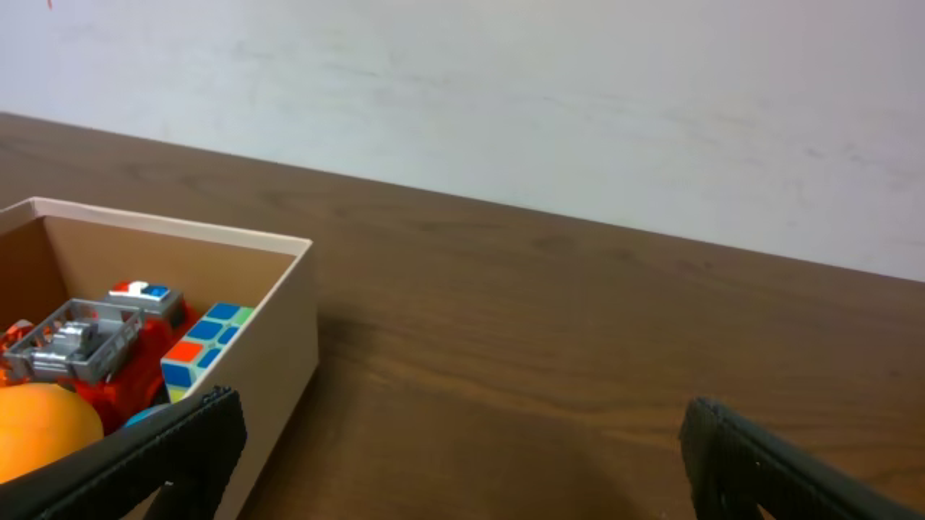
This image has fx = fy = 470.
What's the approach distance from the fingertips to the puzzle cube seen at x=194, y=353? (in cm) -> Roughly 13.8 centimeters
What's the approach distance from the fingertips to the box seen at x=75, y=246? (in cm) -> Roughly 20.3 centimeters
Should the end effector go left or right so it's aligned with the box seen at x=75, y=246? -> Left
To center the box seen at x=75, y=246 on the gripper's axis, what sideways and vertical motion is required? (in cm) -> Left by 24.9 centimeters, down by 4.7 centimeters
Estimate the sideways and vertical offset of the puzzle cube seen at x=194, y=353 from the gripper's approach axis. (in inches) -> Left by 5.7 inches, down by 3.2 inches
